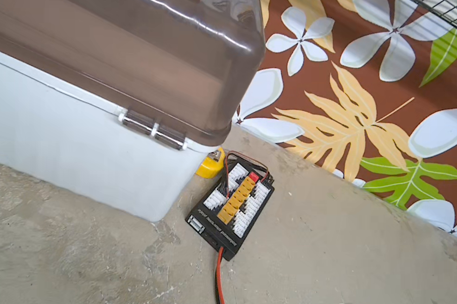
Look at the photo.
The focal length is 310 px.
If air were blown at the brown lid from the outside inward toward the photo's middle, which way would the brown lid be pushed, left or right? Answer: Right.
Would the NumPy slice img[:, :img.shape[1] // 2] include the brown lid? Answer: Yes.
